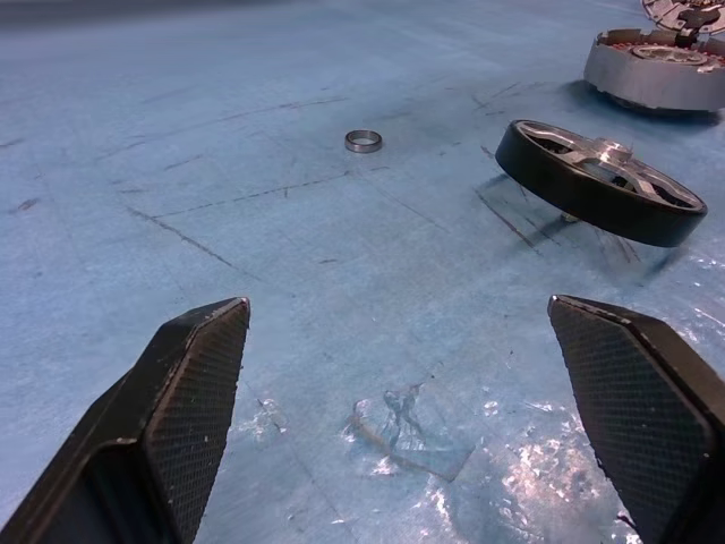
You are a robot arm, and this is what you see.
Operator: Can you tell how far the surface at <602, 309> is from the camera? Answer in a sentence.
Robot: I'd estimate 87 mm.
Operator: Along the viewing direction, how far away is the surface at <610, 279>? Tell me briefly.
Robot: 175 mm from the camera.
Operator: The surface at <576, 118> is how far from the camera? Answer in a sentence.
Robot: It's about 285 mm away.
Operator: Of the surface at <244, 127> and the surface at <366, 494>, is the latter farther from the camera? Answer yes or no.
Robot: No.
